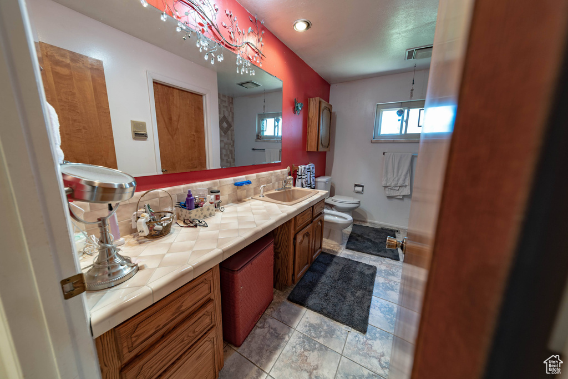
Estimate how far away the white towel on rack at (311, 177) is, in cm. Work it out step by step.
Endpoints: (310, 163), (311, 188)
Actual size ≈ 35.1 cm
Size in the image = √((311 - 310)² + (188 - 163)²) = 25 px
Focal length ≈ 200 px
Distance from the camera = focal length × actual size / size in the image = 200 × 35.1 / 25 = 280.8 cm
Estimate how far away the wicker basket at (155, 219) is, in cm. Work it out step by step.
Endpoints: (155, 189), (155, 238)
Actual size ≈ 24.8 cm
Size in the image = 238 - 189 = 49 px
Distance from the camera = focal length × actual size / size in the image = 200 × 24.8 / 49 = 101.2 cm
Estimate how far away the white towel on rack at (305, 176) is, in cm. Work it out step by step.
Endpoints: (303, 164), (305, 187)
Actual size ≈ 29.9 cm
Size in the image = √((305 - 303)² + (187 - 164)²) = 23 px
Distance from the camera = focal length × actual size / size in the image = 200 × 29.9 / 23 = 260.0 cm
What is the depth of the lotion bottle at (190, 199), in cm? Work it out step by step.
Endpoints: (189, 189), (190, 210)
Actual size ≈ 12.5 cm
Size in the image = √((190 - 189)² + (210 - 189)²) = 21 px
Distance from the camera = focal length × actual size / size in the image = 200 × 12.5 / 21 = 119.0 cm
